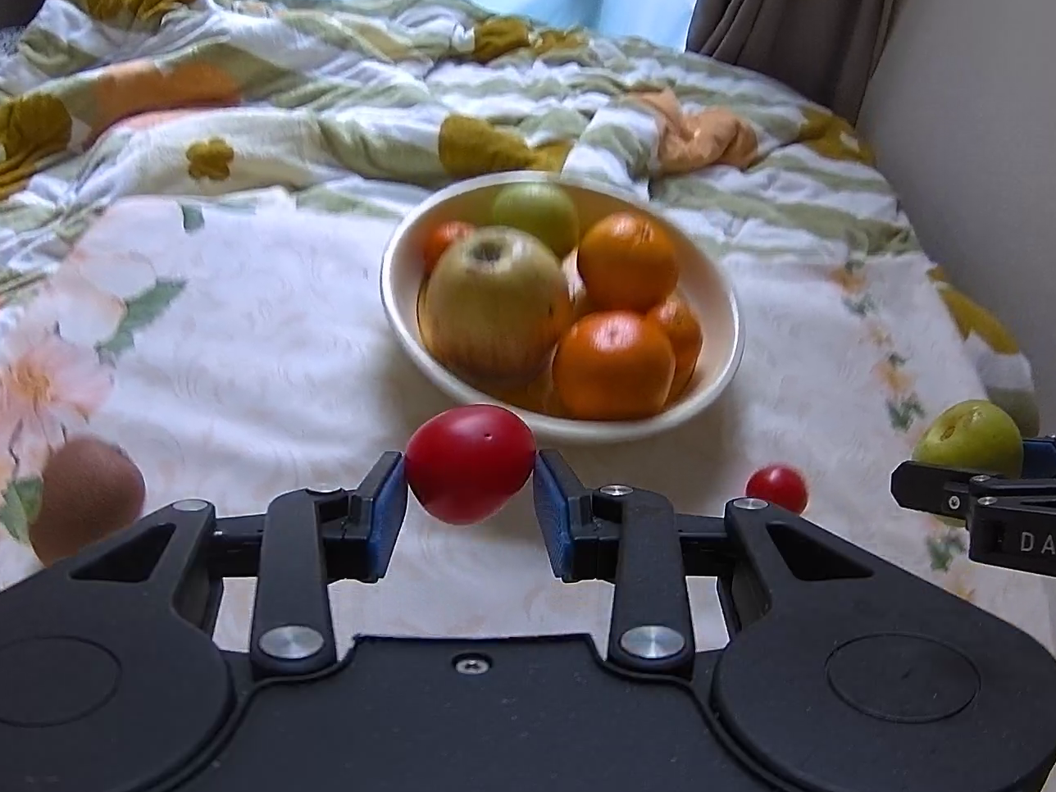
The scene depth at the bowl at x=706, y=285 is 34 centimeters.
The real width of the tomato at x=469, y=459 is roughly 3 centimeters.
